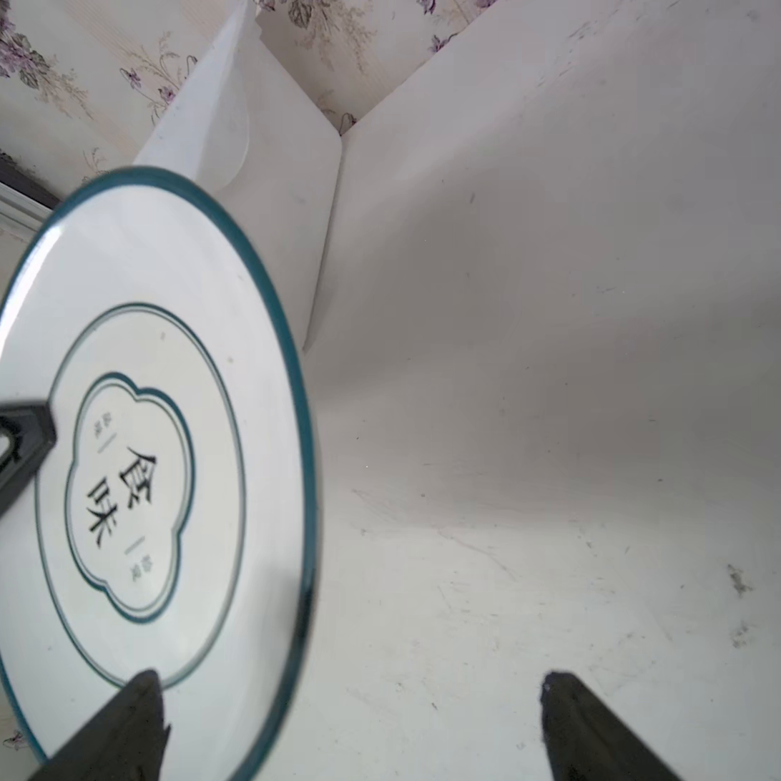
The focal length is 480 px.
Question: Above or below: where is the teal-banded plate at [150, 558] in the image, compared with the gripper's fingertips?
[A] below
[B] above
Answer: [B]

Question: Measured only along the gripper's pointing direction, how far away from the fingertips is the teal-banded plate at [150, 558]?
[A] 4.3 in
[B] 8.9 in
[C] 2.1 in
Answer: [C]

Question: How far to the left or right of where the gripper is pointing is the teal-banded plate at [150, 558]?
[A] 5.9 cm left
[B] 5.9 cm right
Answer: [A]

